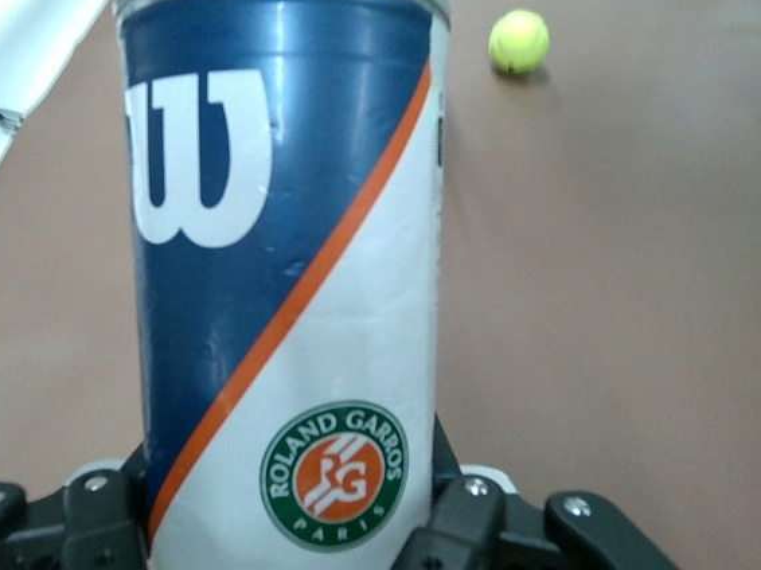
How much up-down offset separates the blue-and-white Wilson can at (284, 71) from the TCP's approach line in the tool frame (millimetres)?
Up: 98 mm
Could you estimate how far the blue-and-white Wilson can at (284, 71) is from the camera (millimetres)?
84 mm
